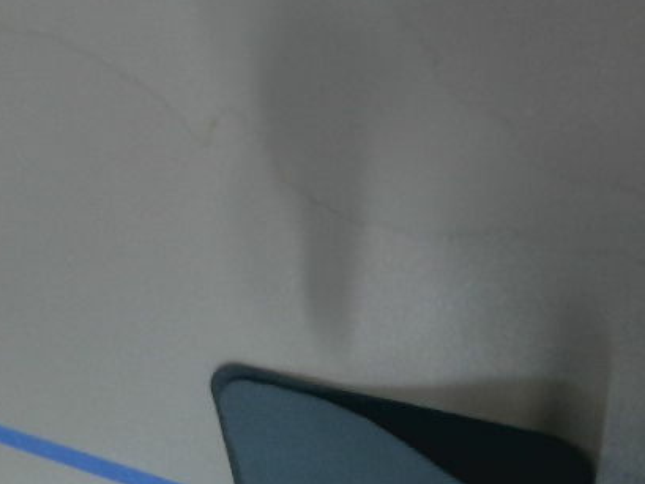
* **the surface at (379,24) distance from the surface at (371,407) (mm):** 86
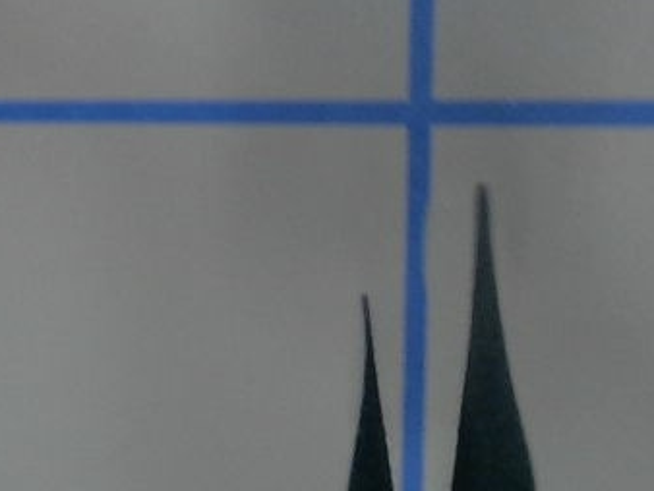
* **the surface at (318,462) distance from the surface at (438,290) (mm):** 95
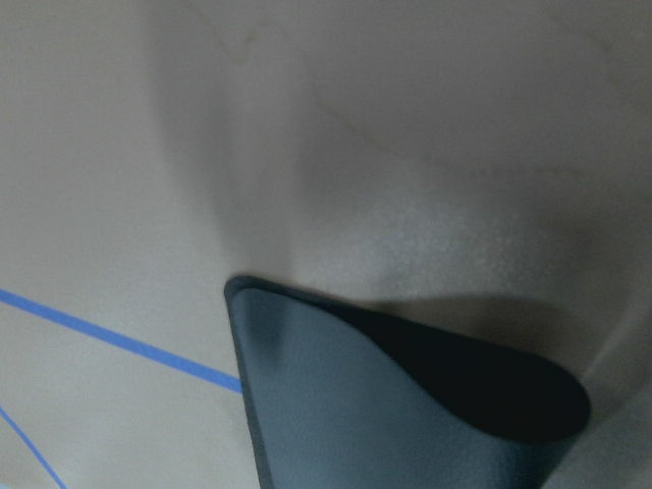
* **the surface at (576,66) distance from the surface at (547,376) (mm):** 70
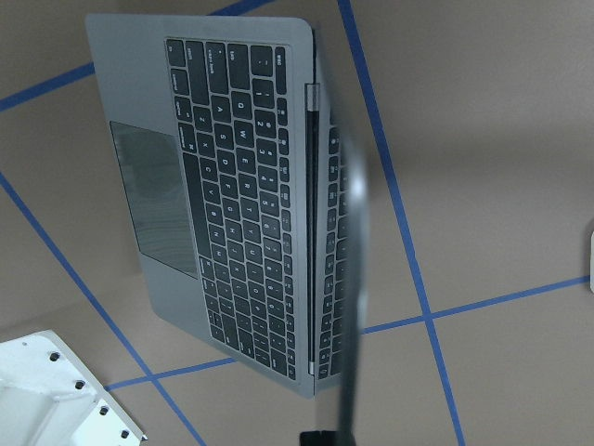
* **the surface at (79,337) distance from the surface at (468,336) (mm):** 518
